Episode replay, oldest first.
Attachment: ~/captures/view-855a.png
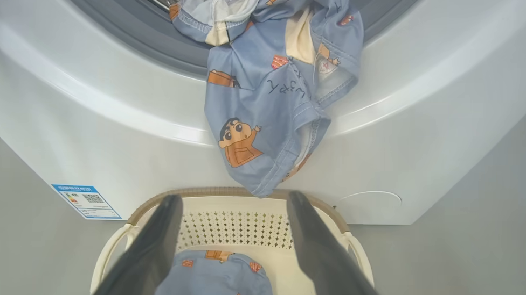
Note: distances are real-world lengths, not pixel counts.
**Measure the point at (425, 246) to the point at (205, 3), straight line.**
19.1 inches

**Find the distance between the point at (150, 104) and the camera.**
10.5 inches

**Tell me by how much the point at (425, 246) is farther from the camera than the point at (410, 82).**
8.1 inches

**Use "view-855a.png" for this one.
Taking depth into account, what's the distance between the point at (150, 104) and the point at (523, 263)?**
24.0 inches

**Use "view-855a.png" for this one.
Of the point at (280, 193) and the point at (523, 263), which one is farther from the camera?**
the point at (523, 263)

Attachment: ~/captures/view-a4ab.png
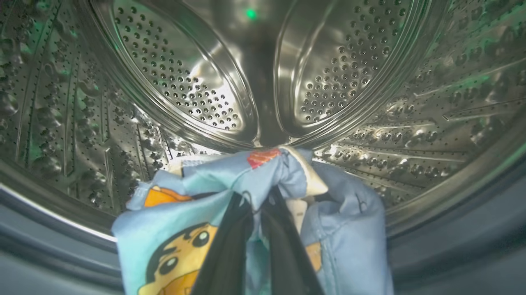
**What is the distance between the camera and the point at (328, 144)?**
13.8 inches

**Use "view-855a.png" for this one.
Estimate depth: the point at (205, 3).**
9.6 inches

